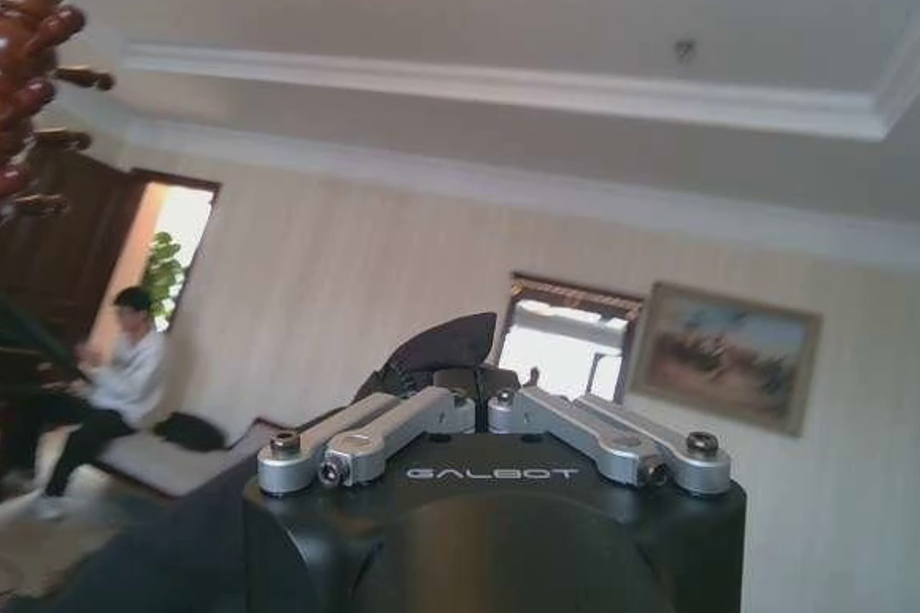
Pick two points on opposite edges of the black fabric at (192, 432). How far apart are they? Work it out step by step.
Actual size ≈ 41.7 cm
Opposite edges: (162, 422), (225, 443)
Size in the image = √((225 - 162)² + (443 - 422)²) = 66 px
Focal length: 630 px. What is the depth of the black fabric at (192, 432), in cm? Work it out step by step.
Distance = focal length · actual size / size in the image = 630 · 41.7 / 66 = 398.0 cm
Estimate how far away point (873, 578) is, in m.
2.740
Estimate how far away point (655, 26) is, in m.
2.226
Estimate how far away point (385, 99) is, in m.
3.247
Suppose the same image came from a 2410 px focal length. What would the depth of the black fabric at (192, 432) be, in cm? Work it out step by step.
Distance = focal length · actual size / size in the image = 2410 · 41.7 / 66 = 1522.7 cm
